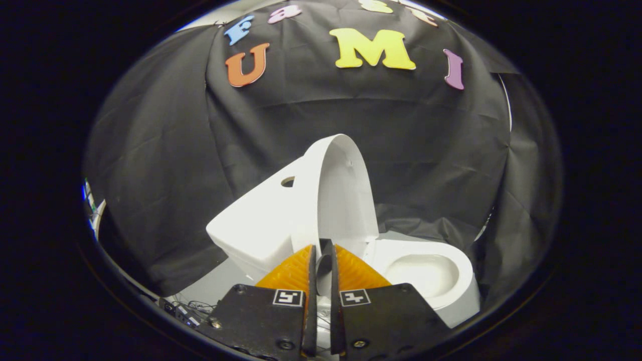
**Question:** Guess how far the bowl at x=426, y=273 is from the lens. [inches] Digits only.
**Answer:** 16.4

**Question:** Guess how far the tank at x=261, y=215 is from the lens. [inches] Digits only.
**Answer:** 8.0

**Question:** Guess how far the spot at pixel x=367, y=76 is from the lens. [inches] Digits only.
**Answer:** 23.9

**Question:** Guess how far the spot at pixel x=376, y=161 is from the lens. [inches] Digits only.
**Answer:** 35.4

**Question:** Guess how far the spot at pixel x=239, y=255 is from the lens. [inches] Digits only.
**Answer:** 6.1

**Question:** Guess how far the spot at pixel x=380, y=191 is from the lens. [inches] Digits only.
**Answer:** 39.9

